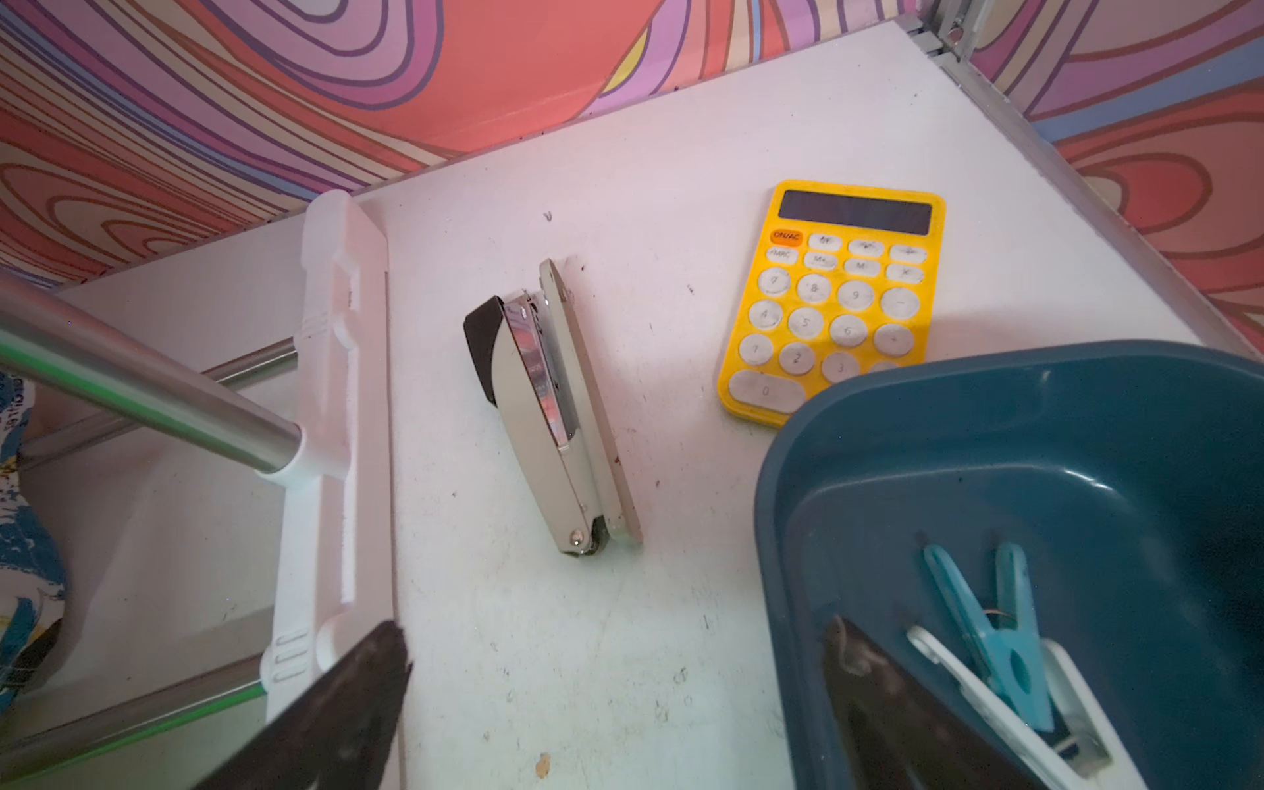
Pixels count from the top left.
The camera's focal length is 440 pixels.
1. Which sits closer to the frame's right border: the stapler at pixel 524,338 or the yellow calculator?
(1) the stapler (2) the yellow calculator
(2) the yellow calculator
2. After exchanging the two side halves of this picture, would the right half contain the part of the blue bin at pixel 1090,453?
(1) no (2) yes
(1) no
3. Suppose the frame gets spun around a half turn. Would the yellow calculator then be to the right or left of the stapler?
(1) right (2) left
(2) left
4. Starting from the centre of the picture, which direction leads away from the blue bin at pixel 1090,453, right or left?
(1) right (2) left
(2) left
